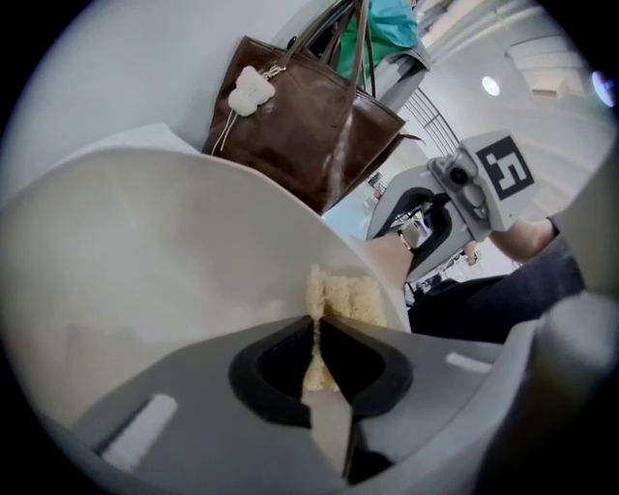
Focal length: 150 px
Input: Where along the depth axis is the spot at pixel (245,160), counting from the camera?
Output: 25.2 cm
Input: What is the depth value of the spot at pixel (347,178)?
Output: 28.1 cm
Input: Tell me how far into the scene the spot at pixel (393,140) sits, measured from the camera.
Output: 23.6 cm
Input: Which one is closer up, the spot at pixel (310,324) or the spot at pixel (286,146)?
Output: The spot at pixel (310,324)
Input: Along the viewing direction, how far away is the spot at pixel (391,187)?
Output: 14.2 cm
Input: How far into the scene is the spot at pixel (393,131), counting from the camera?
Output: 21.1 cm
